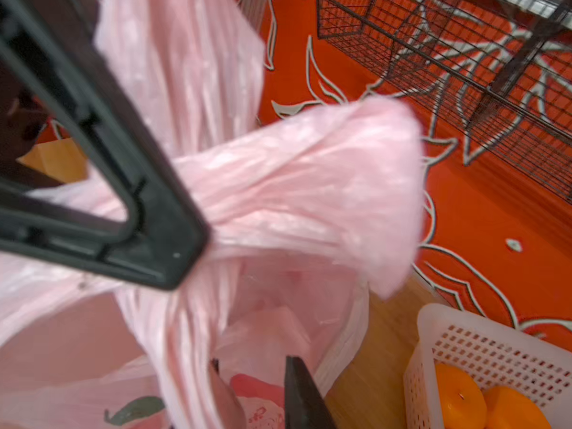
[request] Which direction, up or down in its own view, must the hand go to point right at the loose twist at <282, 192>? Answer in JSON.
[reply] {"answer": "up"}
[request] Which side of the fingers is the loose twist at <282, 192> on, and how far over? Use millimetres. Roughly is fine. Answer in JSON. Use signs: + is right.
[reply] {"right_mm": 5}
